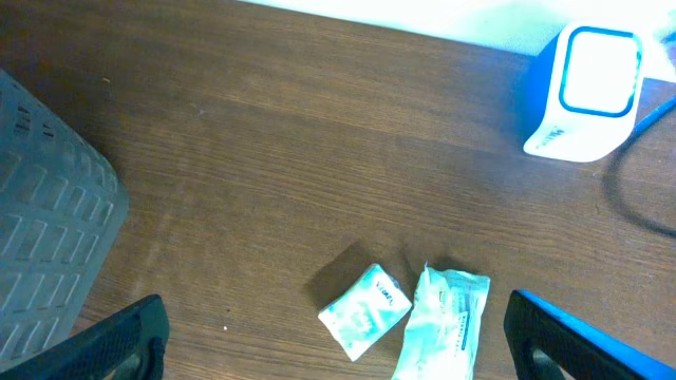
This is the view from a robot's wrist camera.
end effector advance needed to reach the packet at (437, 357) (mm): 135
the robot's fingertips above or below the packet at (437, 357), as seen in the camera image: above
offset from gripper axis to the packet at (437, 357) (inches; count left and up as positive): (-3.5, -7.6)
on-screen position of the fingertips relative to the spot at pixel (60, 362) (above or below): above
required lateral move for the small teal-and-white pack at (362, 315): right
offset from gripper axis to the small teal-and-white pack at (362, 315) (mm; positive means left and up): (-22, -170)
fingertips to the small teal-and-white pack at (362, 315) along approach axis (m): 0.163
